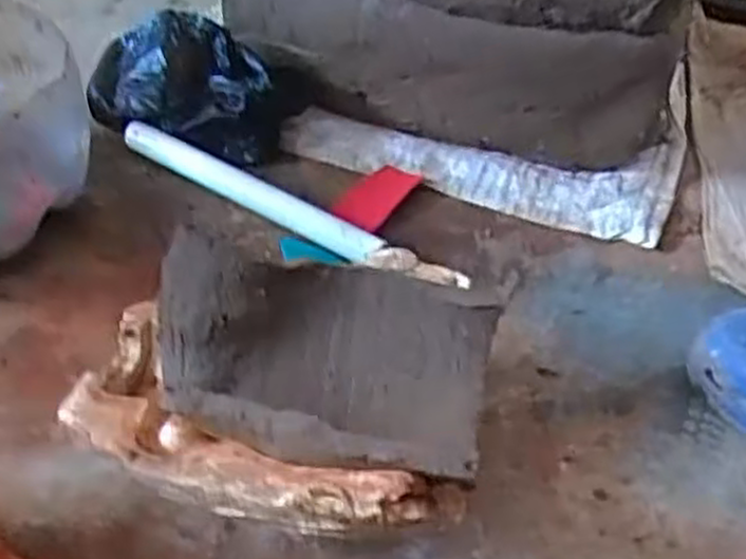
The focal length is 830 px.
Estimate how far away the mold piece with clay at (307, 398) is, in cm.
49.1
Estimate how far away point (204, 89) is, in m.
0.714
